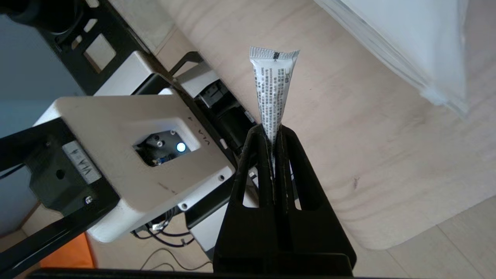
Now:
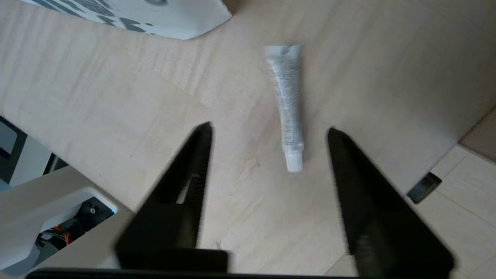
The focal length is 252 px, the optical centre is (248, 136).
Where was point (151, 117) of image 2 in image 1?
[346, 63]
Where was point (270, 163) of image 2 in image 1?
[435, 123]
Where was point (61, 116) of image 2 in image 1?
[257, 42]
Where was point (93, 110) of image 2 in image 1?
[293, 44]
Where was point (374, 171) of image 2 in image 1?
on the gripper
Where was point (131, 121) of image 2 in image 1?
[325, 61]
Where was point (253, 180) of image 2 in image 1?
[414, 133]
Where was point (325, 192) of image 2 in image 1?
[472, 156]
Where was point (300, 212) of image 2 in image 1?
[443, 167]
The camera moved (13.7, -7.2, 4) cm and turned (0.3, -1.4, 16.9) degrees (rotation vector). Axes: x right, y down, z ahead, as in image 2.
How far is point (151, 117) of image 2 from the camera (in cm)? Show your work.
In image 1: (346, 63)
Lens distortion: small
Corrected for the turn = (346, 63) rotated by (-0.3, 1.4, -16.9) degrees = (327, 37)
Parallax in x = 327 - 151 = 176 px
Pixels from centre = 327 - 248 = 79 px
Depth = (focal length × move right - pixels from centre × move ahead) / parallax = (252 × 13.7 - 79 × 4) / 176 = (3452.4 - 316) / 176 = 3136.4 / 176 = 17.8 cm
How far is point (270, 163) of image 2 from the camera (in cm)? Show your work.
In image 1: (435, 123)
Lens distortion: small
Corrected for the turn = (435, 123) rotated by (-0.3, 1.4, -16.9) degrees = (433, 68)
Parallax in x = 433 - 270 = 163 px
Pixels from centre = 433 - 248 = 185 px
Depth = (focal length × move right - pixels from centre × move ahead) / parallax = (252 × 13.7 - 185 × 4) / 163 = (3452.4 - 740) / 163 = 2712.4 / 163 = 16.6 cm
